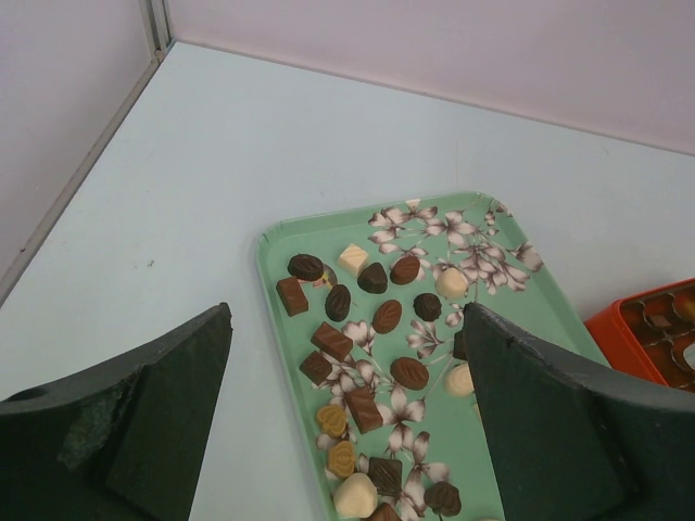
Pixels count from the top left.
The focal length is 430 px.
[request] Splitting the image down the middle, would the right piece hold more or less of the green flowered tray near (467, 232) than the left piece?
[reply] more
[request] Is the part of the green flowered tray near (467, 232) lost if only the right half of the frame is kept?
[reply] no
